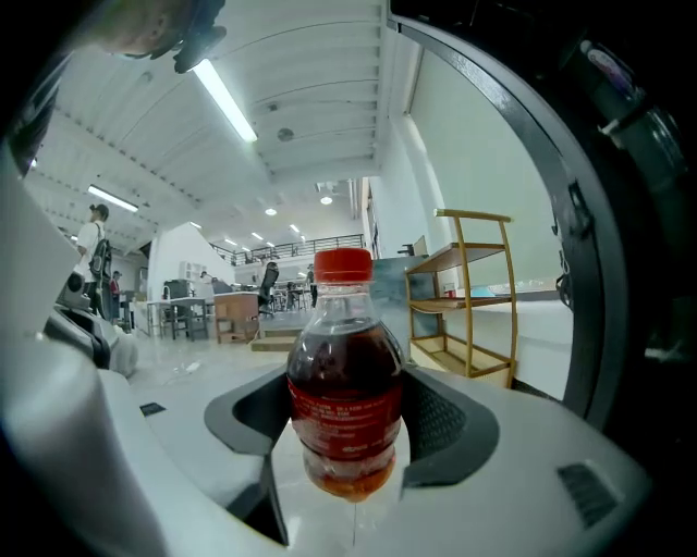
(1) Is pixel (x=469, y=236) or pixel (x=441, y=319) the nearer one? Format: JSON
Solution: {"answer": "pixel (x=469, y=236)"}
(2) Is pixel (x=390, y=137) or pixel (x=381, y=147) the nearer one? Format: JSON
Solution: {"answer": "pixel (x=390, y=137)"}
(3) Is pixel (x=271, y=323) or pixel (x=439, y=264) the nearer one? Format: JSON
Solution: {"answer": "pixel (x=439, y=264)"}
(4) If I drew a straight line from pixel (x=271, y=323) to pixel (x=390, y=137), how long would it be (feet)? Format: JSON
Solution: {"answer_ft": 10.7}
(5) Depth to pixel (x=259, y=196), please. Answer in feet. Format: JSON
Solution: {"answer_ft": 8.8}
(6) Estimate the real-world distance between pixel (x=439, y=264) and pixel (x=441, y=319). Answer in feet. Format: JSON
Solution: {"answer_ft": 1.7}
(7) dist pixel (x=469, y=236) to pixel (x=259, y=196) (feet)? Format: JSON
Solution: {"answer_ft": 10.9}
